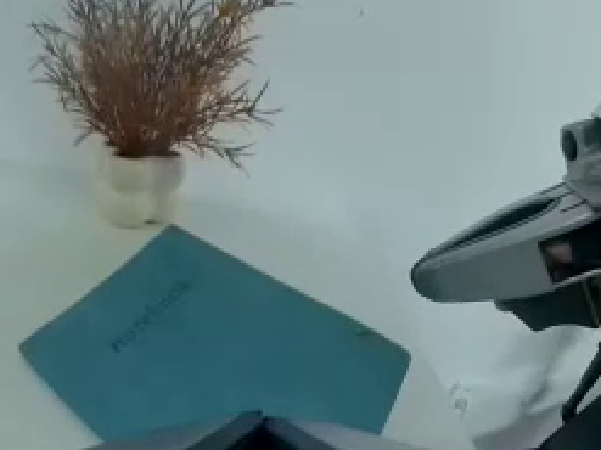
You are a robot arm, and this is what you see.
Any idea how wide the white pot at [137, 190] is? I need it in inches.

The white pot at [137, 190]: about 3.5 inches.

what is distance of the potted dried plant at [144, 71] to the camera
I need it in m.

Maybe 0.339 metres.

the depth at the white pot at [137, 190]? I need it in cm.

It's 38.0 centimetres away.

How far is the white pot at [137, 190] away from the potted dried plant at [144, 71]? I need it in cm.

They're about 12.4 centimetres apart.

